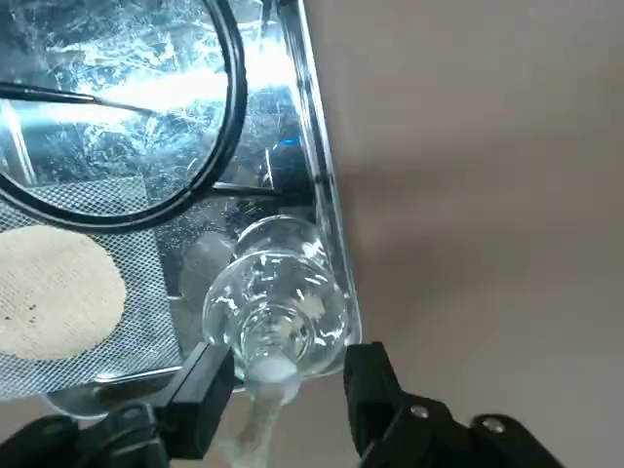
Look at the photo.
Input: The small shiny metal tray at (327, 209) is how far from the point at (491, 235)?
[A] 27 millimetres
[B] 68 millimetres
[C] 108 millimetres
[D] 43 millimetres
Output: [C]
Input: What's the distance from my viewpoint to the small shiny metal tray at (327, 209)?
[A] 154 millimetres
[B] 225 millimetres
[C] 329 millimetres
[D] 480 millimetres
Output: [B]
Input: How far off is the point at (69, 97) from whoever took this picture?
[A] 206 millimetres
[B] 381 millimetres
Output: [A]
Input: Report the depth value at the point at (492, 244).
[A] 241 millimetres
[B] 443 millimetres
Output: [A]
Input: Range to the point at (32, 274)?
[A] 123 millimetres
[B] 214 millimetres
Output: [B]
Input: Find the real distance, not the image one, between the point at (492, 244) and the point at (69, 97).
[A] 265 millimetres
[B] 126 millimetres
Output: [A]
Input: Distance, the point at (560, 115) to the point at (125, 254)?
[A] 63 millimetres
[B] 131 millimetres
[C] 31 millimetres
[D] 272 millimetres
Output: [D]
